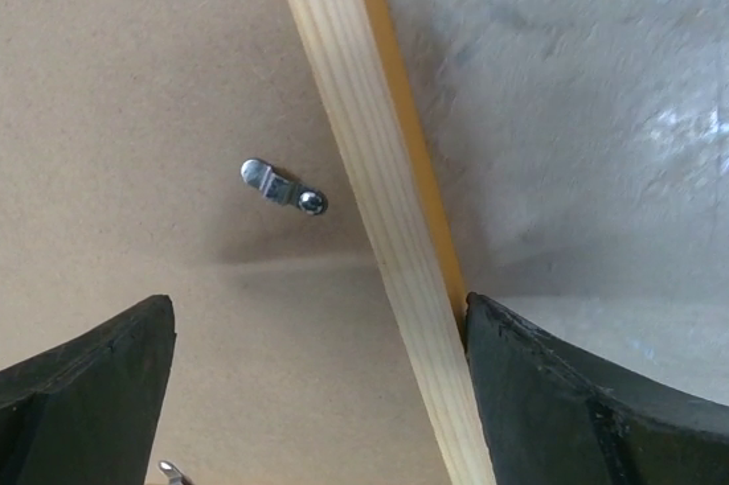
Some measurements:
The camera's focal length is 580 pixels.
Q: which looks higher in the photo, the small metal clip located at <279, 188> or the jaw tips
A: The small metal clip located at <279, 188>.
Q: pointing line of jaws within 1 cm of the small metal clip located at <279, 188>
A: No.
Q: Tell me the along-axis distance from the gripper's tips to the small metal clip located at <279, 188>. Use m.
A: 0.02
